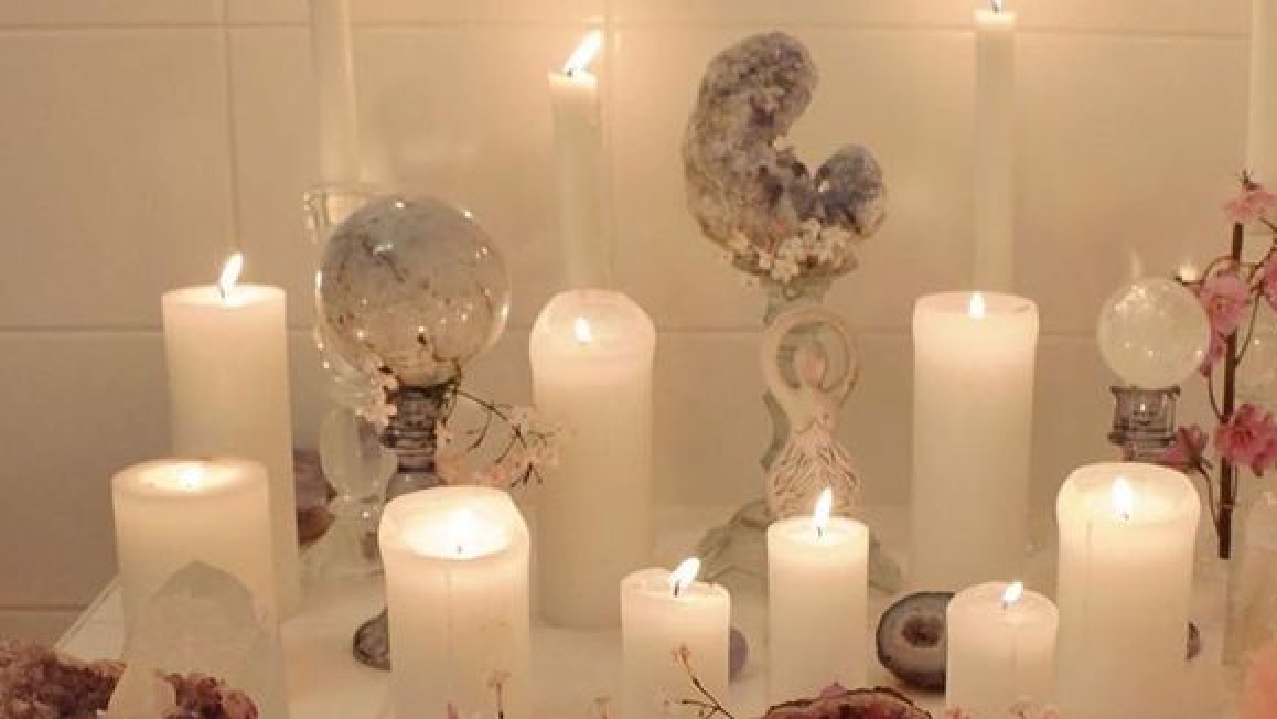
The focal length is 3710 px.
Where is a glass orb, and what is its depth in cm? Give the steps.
Position in the image: (411, 292)
Edge pixels: (320, 259), (503, 323)
Size in the image = √((503 − 320)² + (323 − 259)²) = 194 px
Real size ≈ 8.3 cm
Distance from the camera = focal length × real size / size in the image = 3710 × 8.3 / 194 = 158.7 cm
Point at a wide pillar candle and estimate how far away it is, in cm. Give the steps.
Position in the image: (239, 393)
Edge pixels: (204, 283), (296, 605)
Size in the image = √((296 − 204)² + (605 − 283)²) = 335 px
Real size ≈ 15.2 cm
Distance from the camera = focal length × real size / size in the image = 3710 × 15.2 / 335 = 168.3 cm
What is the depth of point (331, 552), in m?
1.763
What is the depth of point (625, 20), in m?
1.774
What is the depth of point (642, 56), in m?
1.780
